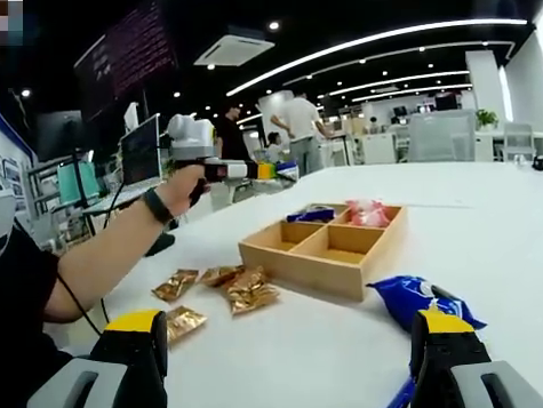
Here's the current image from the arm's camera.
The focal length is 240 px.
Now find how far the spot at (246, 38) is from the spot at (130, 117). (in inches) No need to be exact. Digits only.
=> 79
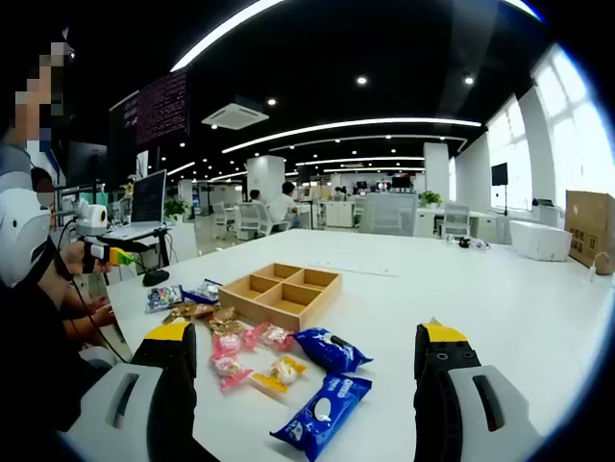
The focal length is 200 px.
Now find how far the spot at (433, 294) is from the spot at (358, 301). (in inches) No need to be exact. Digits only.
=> 8
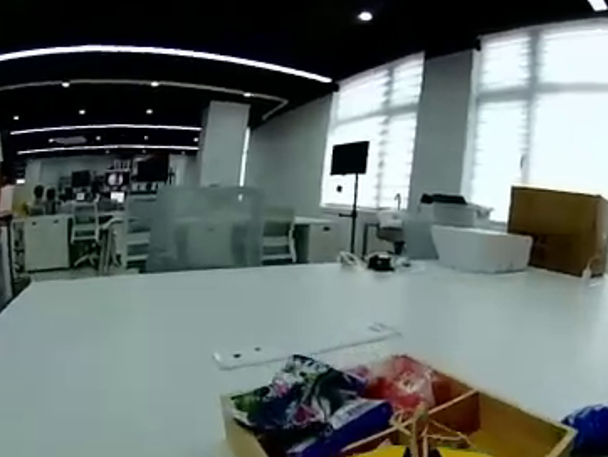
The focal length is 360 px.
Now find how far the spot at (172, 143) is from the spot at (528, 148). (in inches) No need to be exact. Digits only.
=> 245
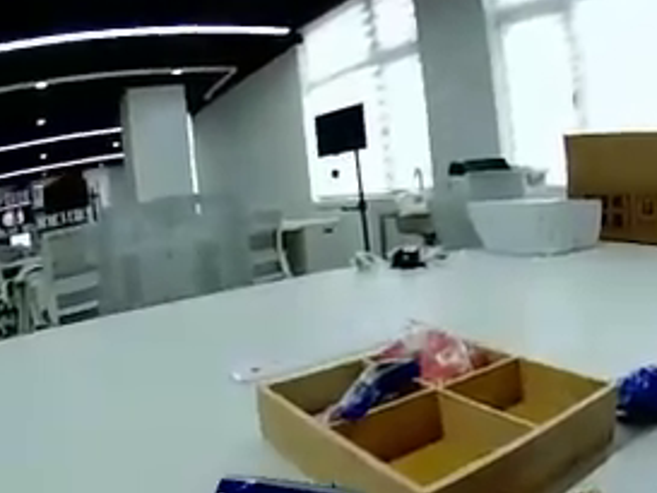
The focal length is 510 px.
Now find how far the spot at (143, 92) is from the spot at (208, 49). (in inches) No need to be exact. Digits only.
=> 36
